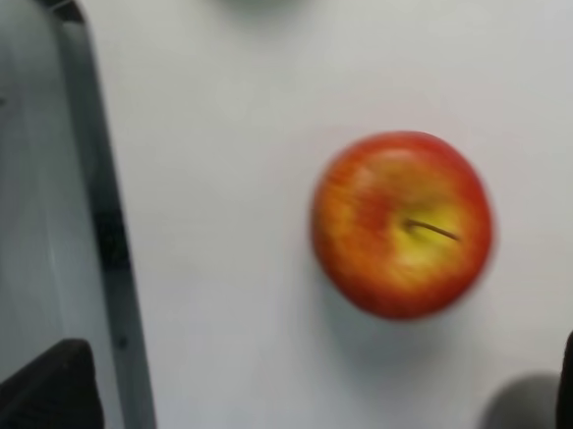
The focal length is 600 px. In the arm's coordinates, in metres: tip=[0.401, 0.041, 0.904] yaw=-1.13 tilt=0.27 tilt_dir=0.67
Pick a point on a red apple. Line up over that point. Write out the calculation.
Red apple: at (403, 224)
Spot straight below the gripper: (331, 232)
Gap right in the picture ≈ 0.028 m
Gap up in the picture ≈ 0.005 m
Picture right, in the arm's axes = (cos(yaw), sin(yaw)) = (cos(-1.13), sin(-1.13)) = (0.427, -0.904)
Picture up, in the arm's axes = (-sin(yaw), cos(yaw)) = (0.904, 0.427)
Move = gap right × picture right + gap up × picture up = 0.028 × (0.427, -0.904) + 0.005 × (0.904, 0.427) = (0.016, -0.023) m
Goal = tip + move = (0.401, 0.041) + (0.016, -0.023) = (0.417, 0.018) m
Length of the move = √(0.016² + (-0.023)²) = 0.028 m
Lined up already (within 0.02 m)? 0.028 ≥ 0.02, so no
